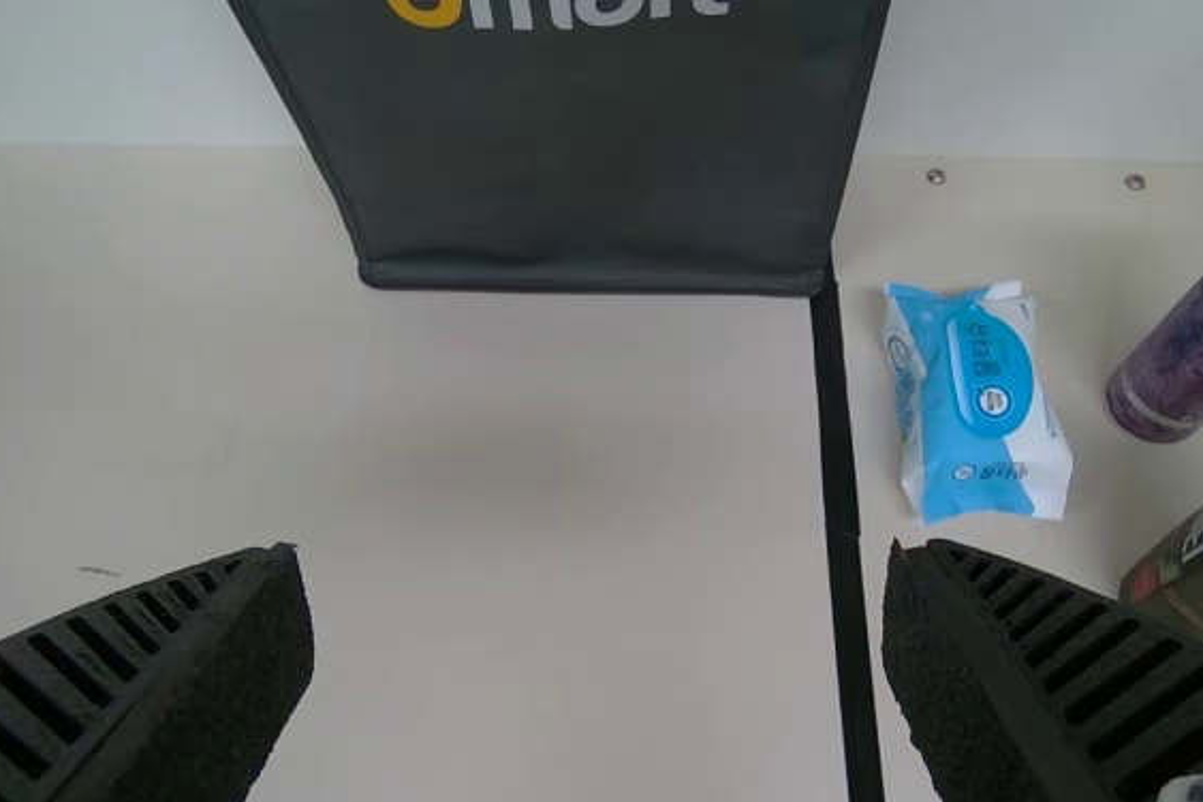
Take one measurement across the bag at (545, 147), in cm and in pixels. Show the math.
Physical size ≈ 28.8 cm
Opposite edges: (310, 147), (851, 147)
Apparent size = 851 - 310 = 541 px
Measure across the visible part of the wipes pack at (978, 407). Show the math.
Physical size ≈ 12.5 cm
Opposite edges: (963, 295), (992, 509)
Apparent size = √((992 - 963)² + (509 - 295)²) = 216 px
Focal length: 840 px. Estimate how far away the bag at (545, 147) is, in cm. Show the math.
Depth = focal length × physical size / apparent size = 840 × 28.8 / 541 = 44.7 cm
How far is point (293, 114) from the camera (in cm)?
42.5
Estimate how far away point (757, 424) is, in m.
0.502
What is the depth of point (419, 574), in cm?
45.9
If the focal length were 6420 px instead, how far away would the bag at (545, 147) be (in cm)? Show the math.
Depth = focal length × physical size / apparent size = 6420 × 28.8 / 541 = 341.8 cm
